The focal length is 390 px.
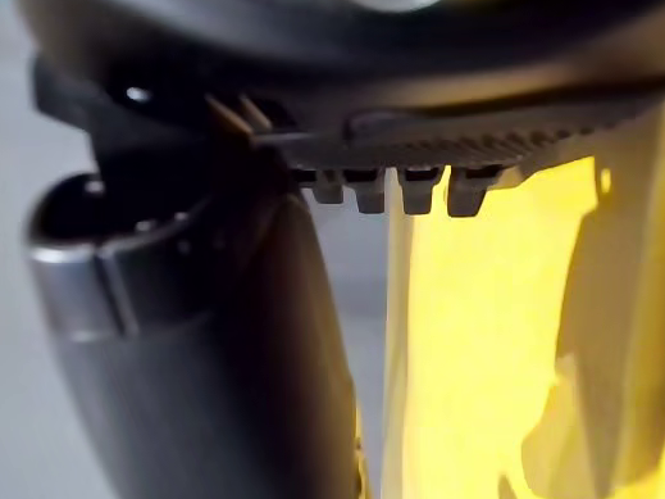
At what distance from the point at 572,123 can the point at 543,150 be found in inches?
1.74

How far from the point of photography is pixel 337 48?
4.7cm

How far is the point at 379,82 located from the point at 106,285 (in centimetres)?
3.9

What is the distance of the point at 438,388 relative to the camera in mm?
180

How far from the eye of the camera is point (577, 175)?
0.11m

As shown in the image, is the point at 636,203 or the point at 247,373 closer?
the point at 247,373

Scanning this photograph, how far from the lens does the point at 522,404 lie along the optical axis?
15.2cm

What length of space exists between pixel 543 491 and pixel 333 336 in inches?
5.91

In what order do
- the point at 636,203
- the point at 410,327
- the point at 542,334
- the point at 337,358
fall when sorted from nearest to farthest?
the point at 337,358 → the point at 636,203 → the point at 542,334 → the point at 410,327

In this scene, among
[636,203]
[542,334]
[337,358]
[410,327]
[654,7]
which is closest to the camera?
[654,7]

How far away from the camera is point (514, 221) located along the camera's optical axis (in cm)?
13.0

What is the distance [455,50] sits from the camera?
0.156 feet

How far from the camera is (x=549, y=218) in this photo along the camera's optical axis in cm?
12.0

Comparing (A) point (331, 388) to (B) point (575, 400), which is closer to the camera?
(A) point (331, 388)

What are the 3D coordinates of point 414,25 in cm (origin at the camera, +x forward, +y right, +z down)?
(4.6, 1.0, -2.7)

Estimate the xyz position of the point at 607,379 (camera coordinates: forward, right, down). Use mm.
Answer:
(114, 84, 40)

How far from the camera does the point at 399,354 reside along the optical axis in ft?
0.64

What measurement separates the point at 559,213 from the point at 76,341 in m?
0.12

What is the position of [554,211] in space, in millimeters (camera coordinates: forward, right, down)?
(118, 70, -12)

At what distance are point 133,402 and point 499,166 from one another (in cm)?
8.6

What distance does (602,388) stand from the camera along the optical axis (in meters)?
0.12

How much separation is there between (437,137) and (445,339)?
0.13 meters

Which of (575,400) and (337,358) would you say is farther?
(575,400)
